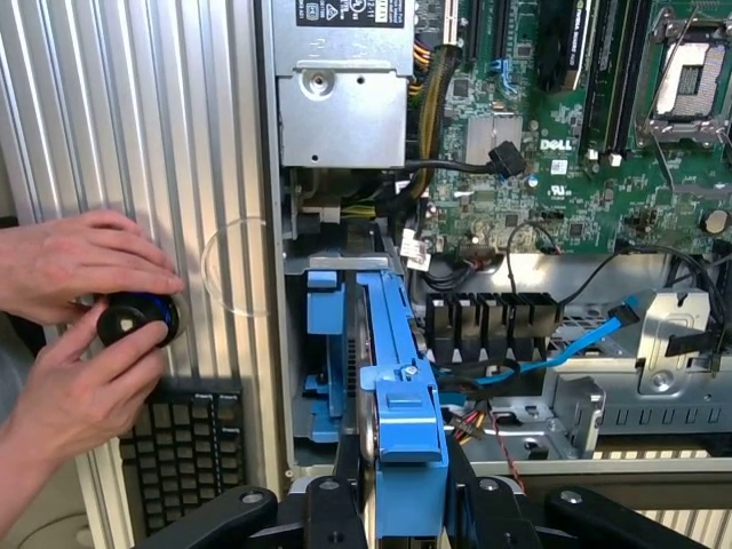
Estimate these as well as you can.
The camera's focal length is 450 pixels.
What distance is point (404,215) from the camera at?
approx. 34.1 cm

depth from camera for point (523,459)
approx. 29.0 cm

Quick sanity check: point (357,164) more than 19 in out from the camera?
no

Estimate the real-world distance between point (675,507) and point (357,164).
approx. 30.8 cm

